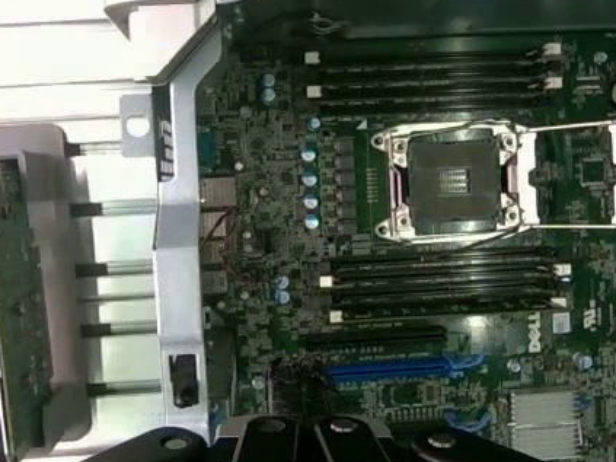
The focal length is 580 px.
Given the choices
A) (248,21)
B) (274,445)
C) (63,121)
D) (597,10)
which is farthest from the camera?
(63,121)

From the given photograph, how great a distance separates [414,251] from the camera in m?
0.37

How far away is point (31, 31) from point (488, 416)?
0.38m

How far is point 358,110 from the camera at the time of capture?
35.7 centimetres

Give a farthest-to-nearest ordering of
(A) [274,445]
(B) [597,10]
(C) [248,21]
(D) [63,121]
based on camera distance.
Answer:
(D) [63,121]
(B) [597,10]
(C) [248,21]
(A) [274,445]

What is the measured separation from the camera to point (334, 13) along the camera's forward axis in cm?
28.9

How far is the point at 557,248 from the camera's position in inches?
14.68

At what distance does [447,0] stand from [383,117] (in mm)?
93

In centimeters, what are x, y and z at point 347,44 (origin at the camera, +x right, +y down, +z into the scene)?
(2.4, -11.5, 35.0)

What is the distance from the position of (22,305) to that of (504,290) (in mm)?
289

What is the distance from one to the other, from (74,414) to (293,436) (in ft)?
1.01

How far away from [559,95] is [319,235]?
0.578 ft

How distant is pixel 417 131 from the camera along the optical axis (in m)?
0.36

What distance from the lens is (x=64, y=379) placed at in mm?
366

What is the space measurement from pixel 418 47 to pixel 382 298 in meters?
0.16

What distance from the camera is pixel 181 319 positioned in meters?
0.21

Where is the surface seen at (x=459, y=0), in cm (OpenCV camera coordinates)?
(7.4, -11.3, 28.0)

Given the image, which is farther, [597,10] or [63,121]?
[63,121]

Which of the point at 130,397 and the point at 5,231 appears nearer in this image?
the point at 5,231

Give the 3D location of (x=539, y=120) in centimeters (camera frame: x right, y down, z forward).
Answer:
(14.6, -7.0, 36.7)

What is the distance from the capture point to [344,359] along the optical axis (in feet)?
1.21

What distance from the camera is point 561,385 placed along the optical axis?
0.38 m

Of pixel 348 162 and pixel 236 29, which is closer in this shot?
pixel 236 29
